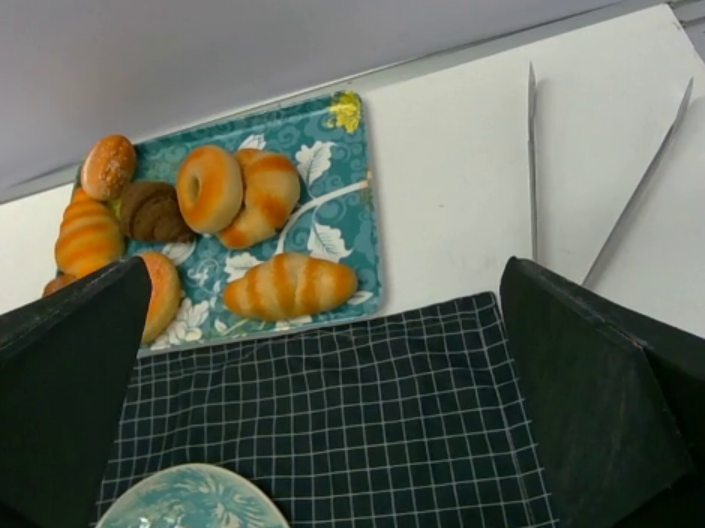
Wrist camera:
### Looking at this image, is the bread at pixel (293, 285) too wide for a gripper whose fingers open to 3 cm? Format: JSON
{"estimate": true}

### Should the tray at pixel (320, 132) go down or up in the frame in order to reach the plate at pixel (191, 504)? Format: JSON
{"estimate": "down"}

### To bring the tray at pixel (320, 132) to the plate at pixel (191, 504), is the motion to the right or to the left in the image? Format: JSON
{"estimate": "left"}

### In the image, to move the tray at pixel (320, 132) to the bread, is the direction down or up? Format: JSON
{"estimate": "down"}

